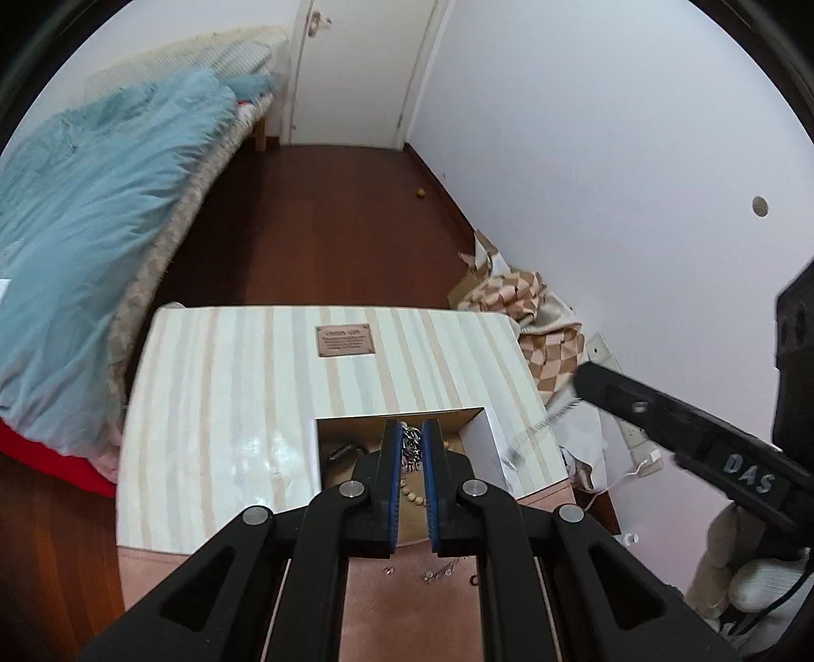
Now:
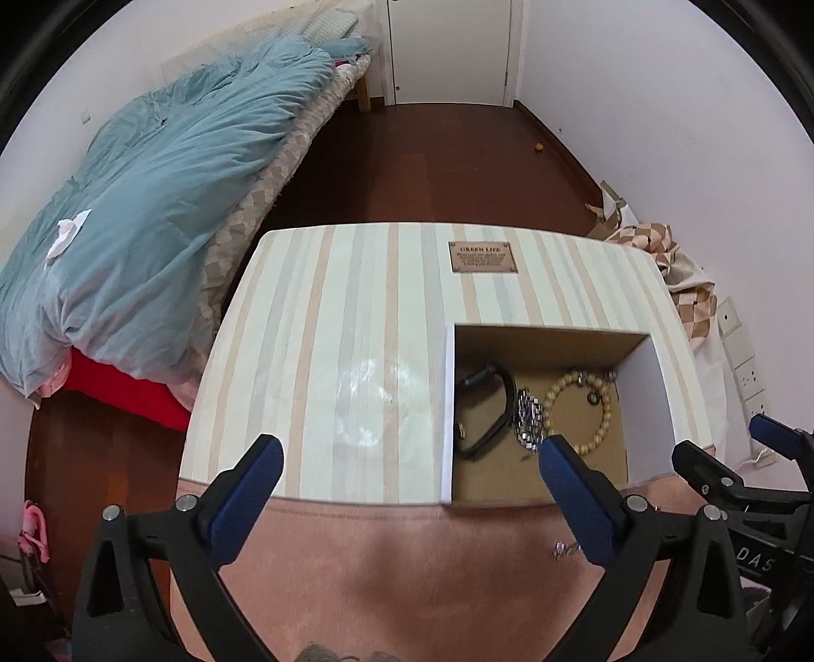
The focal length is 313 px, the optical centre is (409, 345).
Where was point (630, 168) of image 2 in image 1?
[507, 216]
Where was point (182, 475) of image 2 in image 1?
[120, 543]
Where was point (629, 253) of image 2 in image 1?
[482, 320]
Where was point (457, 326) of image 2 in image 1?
[317, 419]
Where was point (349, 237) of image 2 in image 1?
[232, 319]
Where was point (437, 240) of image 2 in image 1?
[306, 323]
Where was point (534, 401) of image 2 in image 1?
hidden
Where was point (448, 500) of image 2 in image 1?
hidden
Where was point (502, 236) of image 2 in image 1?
[363, 317]
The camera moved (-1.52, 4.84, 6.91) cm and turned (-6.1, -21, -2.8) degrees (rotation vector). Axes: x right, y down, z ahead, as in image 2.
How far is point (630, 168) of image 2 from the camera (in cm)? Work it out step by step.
In image 1: (507, 216)
Lens distortion: too large to triangulate
Depth ~ 80.2 cm
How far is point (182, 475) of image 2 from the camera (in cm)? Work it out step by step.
In image 1: (120, 543)
Lens distortion: too large to triangulate
Depth ~ 22.8 cm
